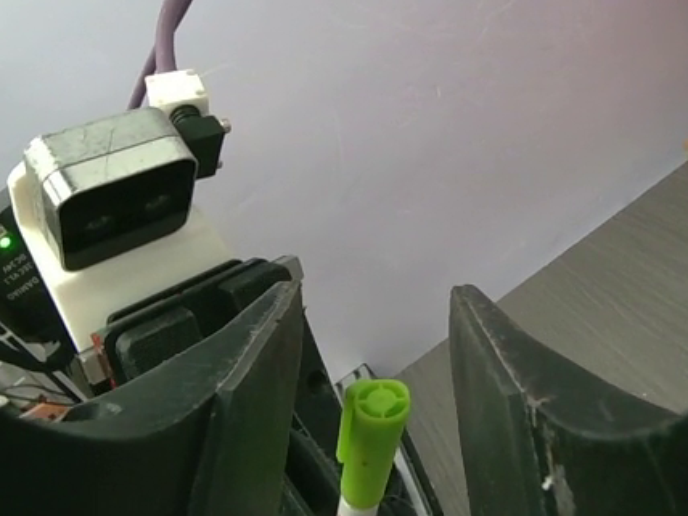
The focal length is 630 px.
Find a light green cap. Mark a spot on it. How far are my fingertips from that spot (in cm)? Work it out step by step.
Where the fingertips would meet: at (374, 295), depth: about 14.9 cm
Light green cap: at (376, 409), depth: about 13.0 cm
Forward = object depth - fingertip depth = 13.0 - 14.9 = -1.9 cm
Right of the fingertips: about 0.1 cm
Down from the fingertips: about 2.1 cm
Total distance = sqrt(forward^2 + right^2 + down^2) = sqrt((-1.9)^2 + 0.1^2 + 2.1^2) = 2.8 cm
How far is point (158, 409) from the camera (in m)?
0.07
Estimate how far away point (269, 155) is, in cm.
77.1
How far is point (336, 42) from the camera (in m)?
0.75
